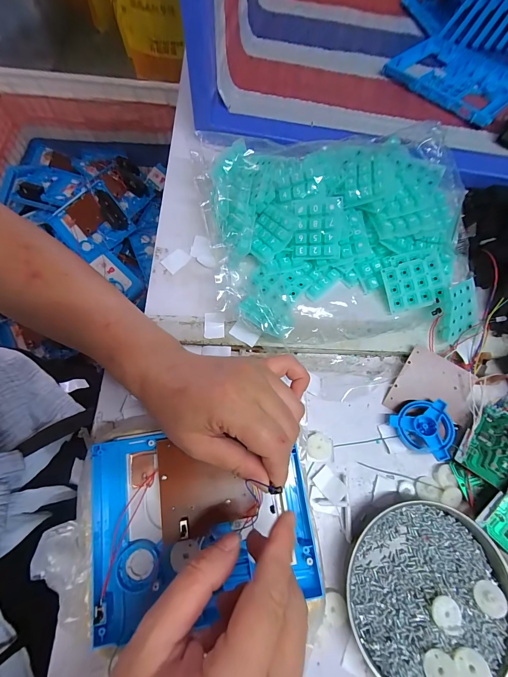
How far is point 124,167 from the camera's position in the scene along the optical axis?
0.896 meters

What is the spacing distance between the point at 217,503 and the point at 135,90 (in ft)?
3.341

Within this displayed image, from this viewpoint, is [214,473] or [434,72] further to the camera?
[434,72]

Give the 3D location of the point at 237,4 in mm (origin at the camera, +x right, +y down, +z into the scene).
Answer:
(-22, -432, 388)

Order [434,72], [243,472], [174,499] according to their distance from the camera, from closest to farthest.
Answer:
[243,472] → [174,499] → [434,72]

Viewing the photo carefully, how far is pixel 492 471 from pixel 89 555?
1.135 feet

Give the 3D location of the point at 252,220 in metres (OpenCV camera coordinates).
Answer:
(-0.002, -0.123, 0.312)

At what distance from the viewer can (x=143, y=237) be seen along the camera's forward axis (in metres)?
0.782

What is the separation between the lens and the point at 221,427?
0.187m

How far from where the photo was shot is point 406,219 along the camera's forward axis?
314 millimetres

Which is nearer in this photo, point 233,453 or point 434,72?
point 233,453

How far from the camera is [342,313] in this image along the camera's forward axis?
33.0cm

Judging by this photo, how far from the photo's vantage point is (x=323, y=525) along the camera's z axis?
27.2cm

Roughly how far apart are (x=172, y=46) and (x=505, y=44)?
3.836 ft

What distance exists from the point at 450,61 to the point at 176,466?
676 millimetres

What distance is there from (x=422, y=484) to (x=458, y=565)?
0.067 meters

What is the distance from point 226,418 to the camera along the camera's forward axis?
18.1 centimetres

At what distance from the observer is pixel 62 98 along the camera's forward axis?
0.840 meters

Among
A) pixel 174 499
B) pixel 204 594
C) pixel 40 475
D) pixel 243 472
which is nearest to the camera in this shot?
pixel 204 594

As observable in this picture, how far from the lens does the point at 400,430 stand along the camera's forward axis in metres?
0.293

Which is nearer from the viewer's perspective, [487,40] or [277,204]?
[277,204]

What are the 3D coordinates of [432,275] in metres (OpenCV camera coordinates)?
(0.189, -0.066, 0.318)

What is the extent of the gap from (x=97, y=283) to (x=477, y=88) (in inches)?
23.08
